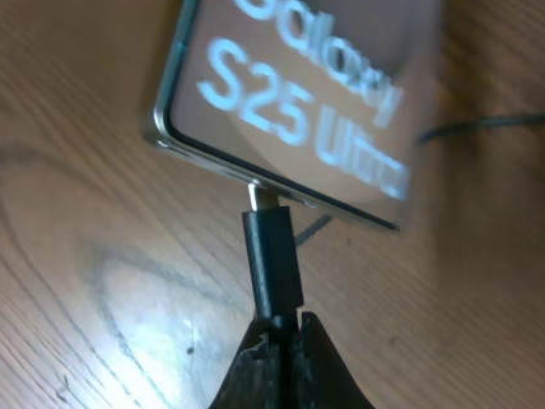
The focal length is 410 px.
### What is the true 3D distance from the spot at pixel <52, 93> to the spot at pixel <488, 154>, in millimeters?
That's roughly 305 mm.

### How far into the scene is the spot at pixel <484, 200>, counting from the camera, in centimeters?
About 25.7 cm from the camera.

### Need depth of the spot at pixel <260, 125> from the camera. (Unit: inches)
Roughly 3.1 in from the viewpoint.

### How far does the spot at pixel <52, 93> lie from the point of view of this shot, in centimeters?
The spot at pixel <52, 93> sits about 30.0 cm away.

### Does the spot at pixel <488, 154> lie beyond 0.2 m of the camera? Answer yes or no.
yes

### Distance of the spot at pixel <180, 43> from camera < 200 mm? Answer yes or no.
yes

